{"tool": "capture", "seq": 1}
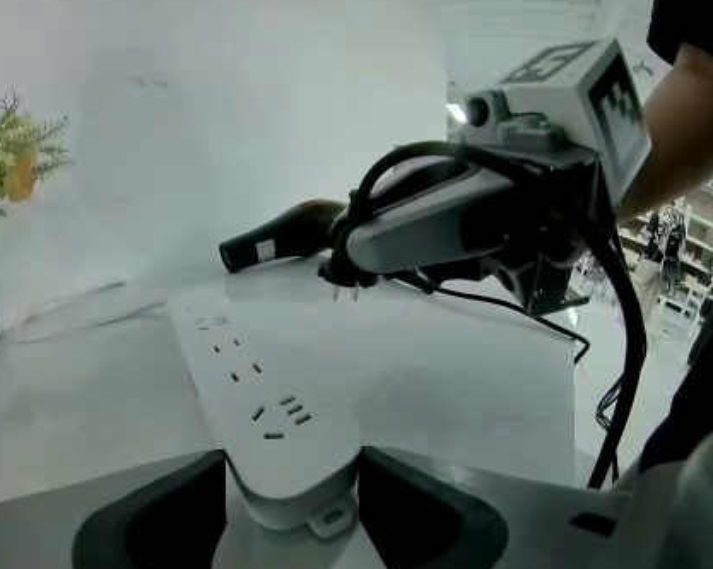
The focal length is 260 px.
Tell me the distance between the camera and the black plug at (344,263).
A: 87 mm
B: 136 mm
B
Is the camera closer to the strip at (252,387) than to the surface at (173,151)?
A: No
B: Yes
B
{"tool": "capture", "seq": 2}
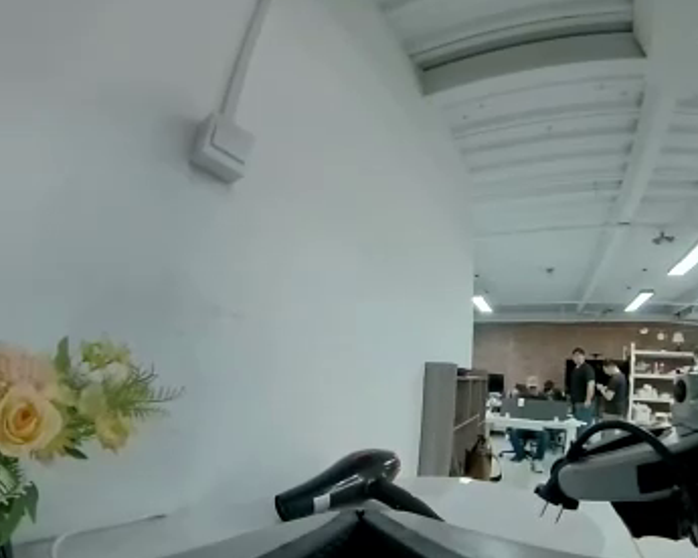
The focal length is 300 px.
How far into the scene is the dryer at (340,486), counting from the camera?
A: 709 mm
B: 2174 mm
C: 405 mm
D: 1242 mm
C
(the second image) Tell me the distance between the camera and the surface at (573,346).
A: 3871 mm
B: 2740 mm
A
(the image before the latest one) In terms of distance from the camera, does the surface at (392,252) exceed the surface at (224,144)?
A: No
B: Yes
A
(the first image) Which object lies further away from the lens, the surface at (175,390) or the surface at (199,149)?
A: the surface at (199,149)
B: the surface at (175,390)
A
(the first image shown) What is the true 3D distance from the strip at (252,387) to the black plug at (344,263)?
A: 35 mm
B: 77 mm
B
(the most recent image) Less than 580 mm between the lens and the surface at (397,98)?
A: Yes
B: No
B
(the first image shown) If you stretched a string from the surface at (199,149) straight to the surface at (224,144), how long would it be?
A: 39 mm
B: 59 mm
B
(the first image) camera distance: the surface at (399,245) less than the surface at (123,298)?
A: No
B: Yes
B
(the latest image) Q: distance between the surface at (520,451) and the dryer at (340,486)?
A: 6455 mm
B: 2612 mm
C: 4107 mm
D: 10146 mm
C
